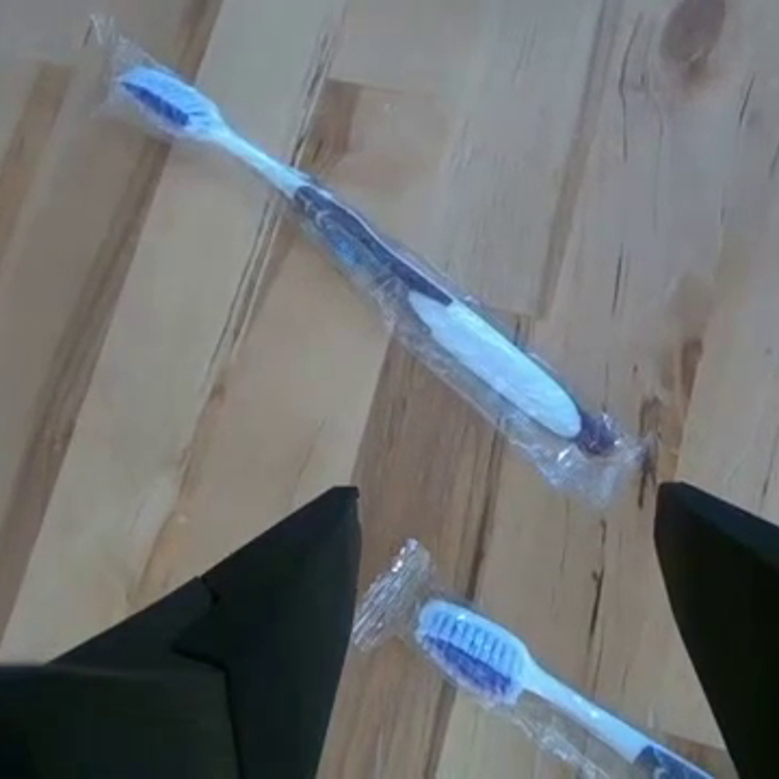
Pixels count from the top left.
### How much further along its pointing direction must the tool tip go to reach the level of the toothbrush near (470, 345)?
0.094 m along the approach axis.

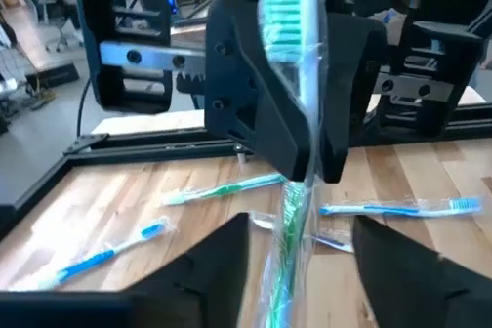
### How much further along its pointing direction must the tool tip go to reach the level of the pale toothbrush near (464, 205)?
0.231 m along the approach axis.

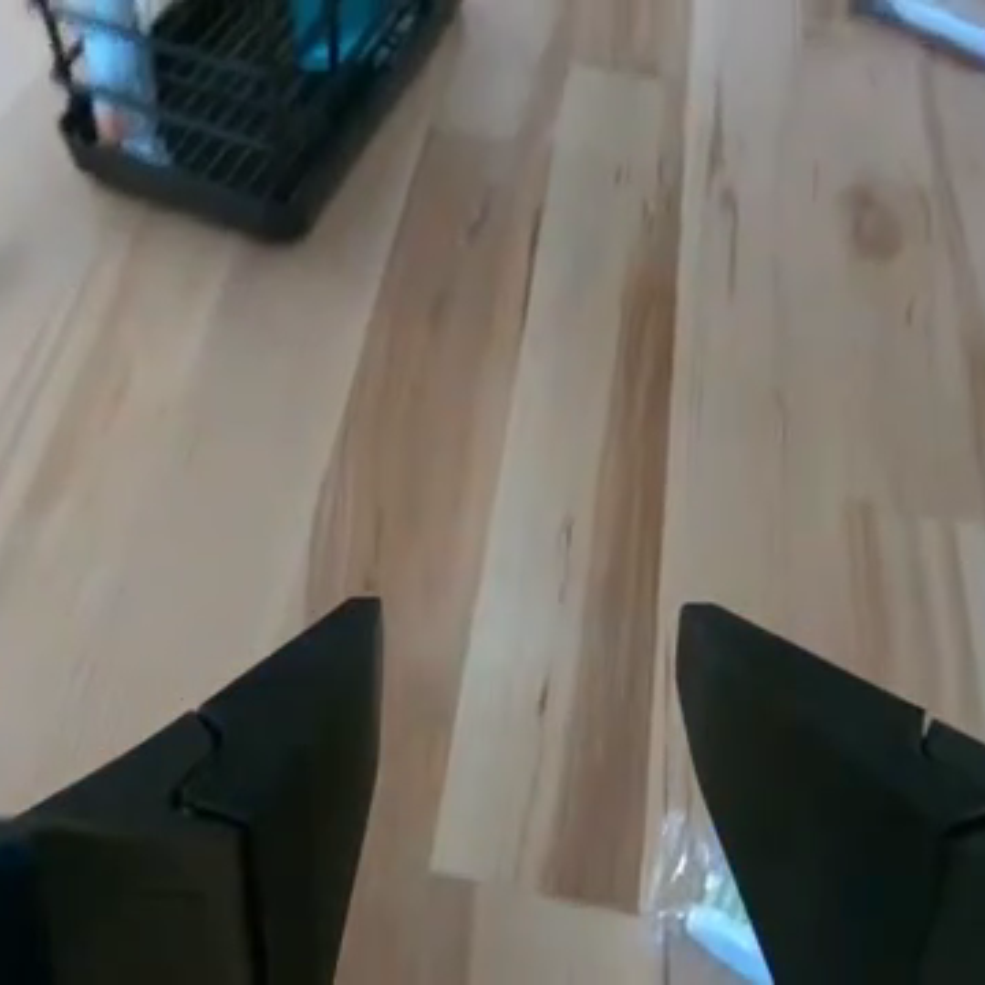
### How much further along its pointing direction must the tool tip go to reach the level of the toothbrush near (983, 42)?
0.282 m along the approach axis.

